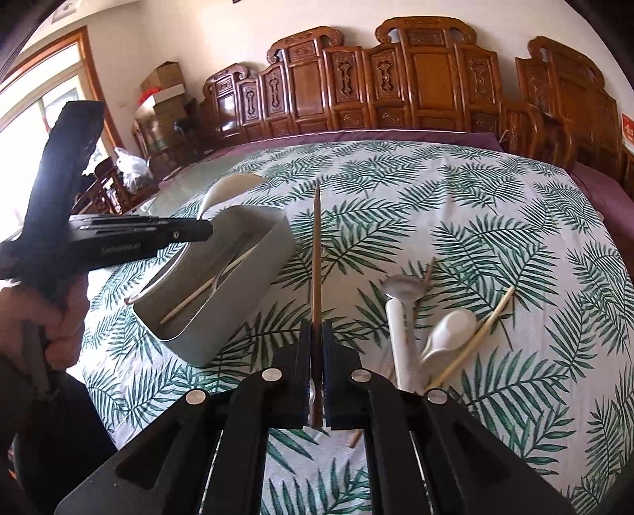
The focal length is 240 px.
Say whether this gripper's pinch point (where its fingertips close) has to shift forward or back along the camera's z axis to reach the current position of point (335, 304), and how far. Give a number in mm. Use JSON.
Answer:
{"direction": "forward", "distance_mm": 106}

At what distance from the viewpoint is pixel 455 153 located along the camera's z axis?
0.435 m

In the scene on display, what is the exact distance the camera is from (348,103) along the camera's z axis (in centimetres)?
107.5

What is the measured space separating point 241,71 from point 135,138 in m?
1.109

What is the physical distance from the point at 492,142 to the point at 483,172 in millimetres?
637

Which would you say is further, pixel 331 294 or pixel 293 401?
pixel 331 294

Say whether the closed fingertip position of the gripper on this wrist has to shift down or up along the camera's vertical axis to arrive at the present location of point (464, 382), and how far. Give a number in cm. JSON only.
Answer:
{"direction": "down", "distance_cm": 5.3}

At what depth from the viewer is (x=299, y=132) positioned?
130.1 centimetres

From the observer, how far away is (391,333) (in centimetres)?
18.1

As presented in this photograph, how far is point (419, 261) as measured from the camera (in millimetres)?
249

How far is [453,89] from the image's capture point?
771 mm

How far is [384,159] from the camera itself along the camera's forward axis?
0.470 m

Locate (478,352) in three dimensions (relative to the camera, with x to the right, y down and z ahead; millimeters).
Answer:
(135, 71, 162)

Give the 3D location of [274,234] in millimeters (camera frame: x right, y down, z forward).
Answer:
(-45, -36, 263)

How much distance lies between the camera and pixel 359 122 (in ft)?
3.616

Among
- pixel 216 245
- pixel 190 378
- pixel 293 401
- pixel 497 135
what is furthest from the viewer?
pixel 497 135

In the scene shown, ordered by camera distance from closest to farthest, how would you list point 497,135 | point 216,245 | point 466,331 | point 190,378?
point 466,331 < point 190,378 < point 216,245 < point 497,135

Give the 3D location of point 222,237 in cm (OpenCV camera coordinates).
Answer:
(-13.5, -4.4, 33.6)

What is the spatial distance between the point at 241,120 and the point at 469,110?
1431 mm

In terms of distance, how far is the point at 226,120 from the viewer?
150.5 cm

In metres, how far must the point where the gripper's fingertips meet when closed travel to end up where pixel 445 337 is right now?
0.107

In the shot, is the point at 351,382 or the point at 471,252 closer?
the point at 351,382

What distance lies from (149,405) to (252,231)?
27.5 cm

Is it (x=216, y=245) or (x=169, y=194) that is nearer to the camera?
(x=216, y=245)

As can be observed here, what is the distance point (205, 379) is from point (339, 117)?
4.383 feet

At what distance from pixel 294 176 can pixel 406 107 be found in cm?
87.9

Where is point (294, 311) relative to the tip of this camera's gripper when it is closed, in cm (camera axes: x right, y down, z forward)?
(-2.2, 0.8, 11.2)
